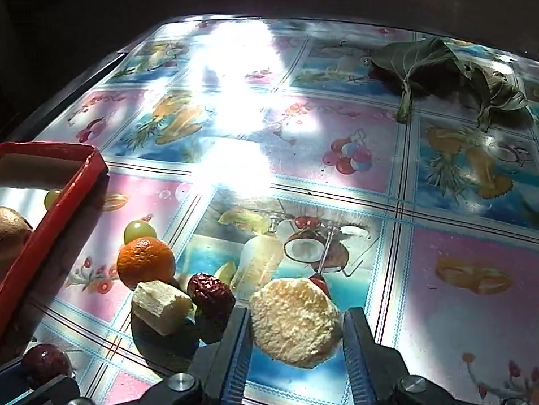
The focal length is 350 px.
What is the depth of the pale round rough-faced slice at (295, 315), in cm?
12.2
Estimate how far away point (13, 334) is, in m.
0.183
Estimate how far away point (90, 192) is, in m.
0.272
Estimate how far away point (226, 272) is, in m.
0.214
